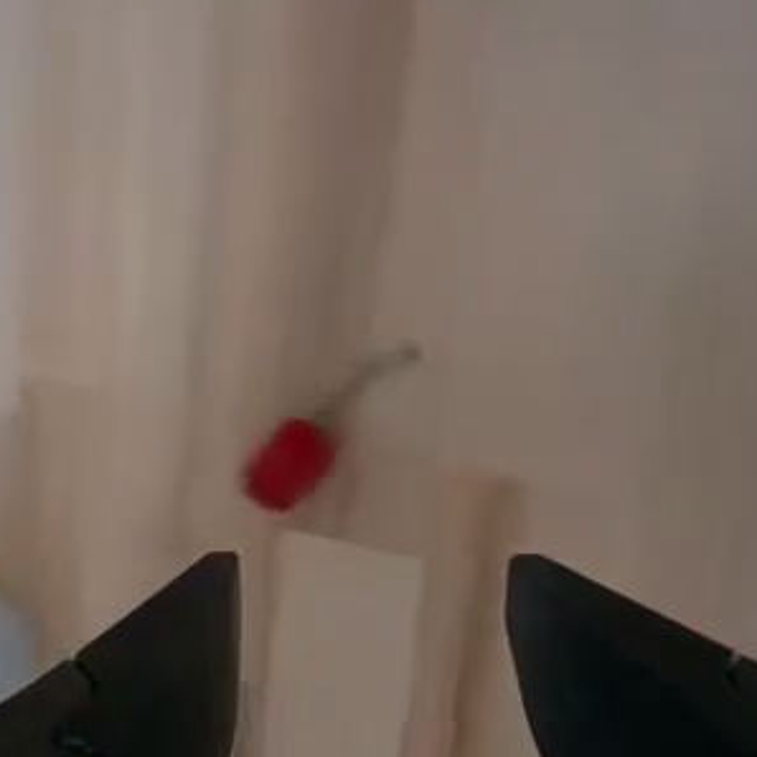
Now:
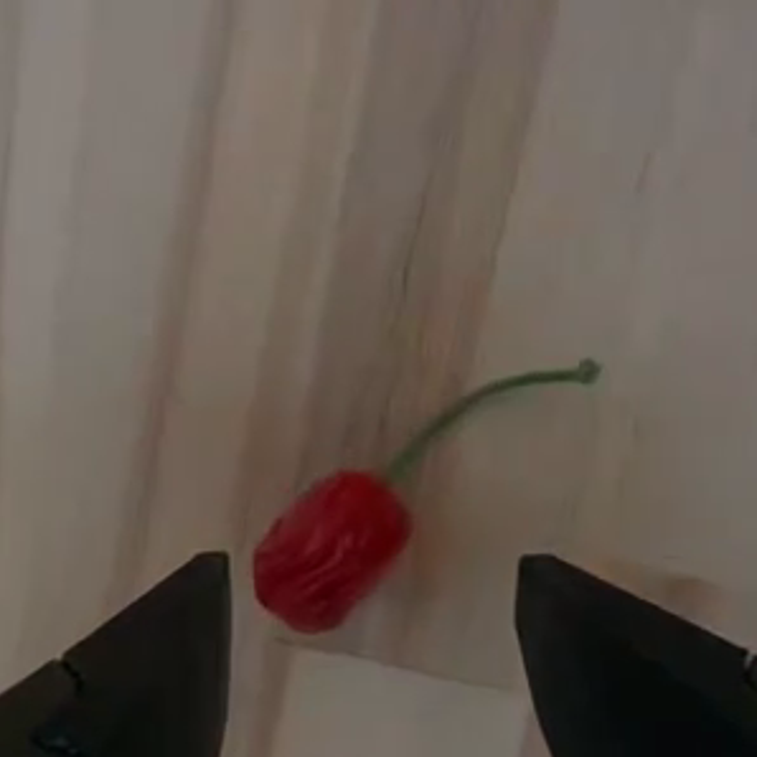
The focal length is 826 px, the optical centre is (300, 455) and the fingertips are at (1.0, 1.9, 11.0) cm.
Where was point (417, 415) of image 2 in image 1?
[339, 381]
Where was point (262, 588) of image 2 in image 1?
[254, 488]
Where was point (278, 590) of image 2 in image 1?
[263, 489]
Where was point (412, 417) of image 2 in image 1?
[336, 383]
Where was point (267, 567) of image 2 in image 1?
[247, 474]
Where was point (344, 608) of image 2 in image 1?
[302, 497]
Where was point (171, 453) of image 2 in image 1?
[203, 413]
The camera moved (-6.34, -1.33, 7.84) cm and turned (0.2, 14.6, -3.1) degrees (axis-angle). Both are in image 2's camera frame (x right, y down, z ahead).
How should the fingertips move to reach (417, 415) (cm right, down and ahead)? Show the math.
In image 1: (339, 381)
Lens distortion: small
Without the rotation = (339, 381) rotated by (-0.2, -14.6, 3.1) degrees = (130, 379)
Shift in x = 130 - 417 = -287 px
Pixels from centre = 130 - 300 = -170 px
Depth = (focal length * move right - pixels from centre * move ahead) / shift = (826 * (-6.34) - (-170) * 7.84) / (-287) = (-5236.84 - (-1332.8)) / (-287) = -3904.04 / (-287) = 13.6 cm
Right of the camera = (x - centre x) * depth / focal length = (417 - 300) * 13.6 / 826 = 1.9 cm
Down from the camera = (y - centre y) * depth / focal length = (415 - 455) * 13.6 / 826 = -0.7 cm
Offset = (right, down, depth) - fingertips = (1.9, -0.7, 13.6) - (1.0, 1.9, 11.0) = (0.9, -2.6, 2.6) cm
If I closed now, would that point be between the fingertips? no
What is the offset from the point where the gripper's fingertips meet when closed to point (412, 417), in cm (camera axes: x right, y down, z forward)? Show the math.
In image 1: (336, 383)
Lens distortion: small
Without the rotation = (336, 383) rotated by (-0.2, -14.6, 3.1) degrees = (127, 381)
Shift in x = 127 - 412 = -285 px
Pixels from centre = 127 - 300 = -173 px
Depth = (focal length * move right - pixels from centre * move ahead) / shift = (826 * (-6.34) - (-173) * 7.84) / (-285) = (-5236.84 - (-1356.32)) / (-285) = -3880.52 / (-285) = 13.6 cm
Right of the camera = (x - centre x) * depth / focal length = (412 - 300) * 13.6 / 826 = 1.8 cm
Down from the camera = (y - centre y) * depth / focal length = (417 - 455) * 13.6 / 826 = -0.6 cm
Offset = (right, down, depth) - fingertips = (1.8, -0.6, 13.6) - (1.0, 1.9, 11.0) = (0.8, -2.5, 2.6) cm
If I closed now, would that point be between the fingertips? no
